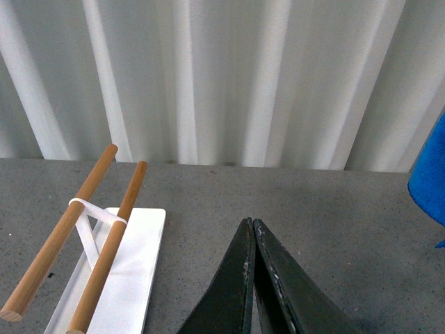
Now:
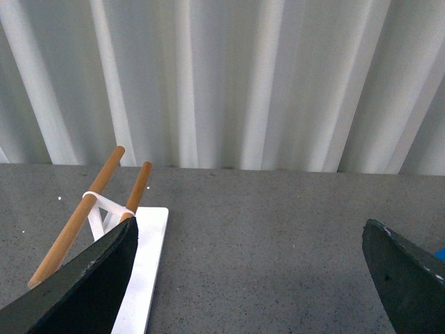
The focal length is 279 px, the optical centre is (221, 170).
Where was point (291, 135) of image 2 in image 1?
[297, 130]
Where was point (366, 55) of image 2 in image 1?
[381, 45]
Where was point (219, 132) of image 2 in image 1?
[220, 127]
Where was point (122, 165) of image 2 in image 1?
[118, 160]
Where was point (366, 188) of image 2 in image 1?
[375, 188]
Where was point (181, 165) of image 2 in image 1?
[180, 161]
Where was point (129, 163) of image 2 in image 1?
[125, 159]
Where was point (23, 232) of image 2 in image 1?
[10, 235]
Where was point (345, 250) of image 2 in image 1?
[354, 258]
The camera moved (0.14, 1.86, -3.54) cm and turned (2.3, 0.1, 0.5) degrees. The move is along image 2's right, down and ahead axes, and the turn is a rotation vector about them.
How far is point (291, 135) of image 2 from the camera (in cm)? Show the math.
Same point in image 1: (297, 130)
Lens distortion: small
Corrected for the turn = (297, 130) rotated by (-2.3, -0.1, -0.5) degrees = (296, 141)
Shift in y = 141 − 135 = 6 px, too small to triangulate
Depth ≈ 64.9 cm
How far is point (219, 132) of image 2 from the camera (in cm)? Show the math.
Same point in image 1: (220, 127)
Lens distortion: small
Corrected for the turn = (220, 127) rotated by (-2.3, -0.1, -0.5) degrees = (219, 138)
Shift in y = 138 − 132 = 6 px, too small to triangulate
Depth ≈ 62.9 cm
